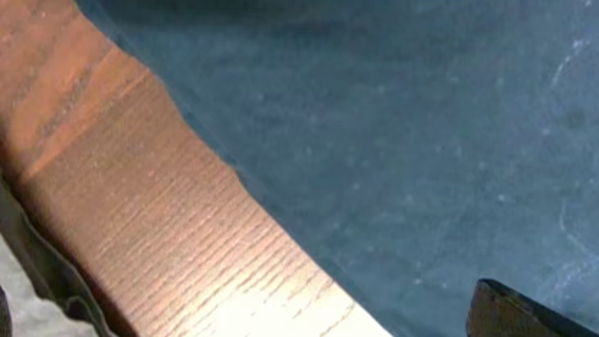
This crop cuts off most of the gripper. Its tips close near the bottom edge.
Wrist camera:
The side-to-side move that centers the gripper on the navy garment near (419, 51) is 8.7 cm right.
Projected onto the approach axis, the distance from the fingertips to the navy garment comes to 15.0 cm.
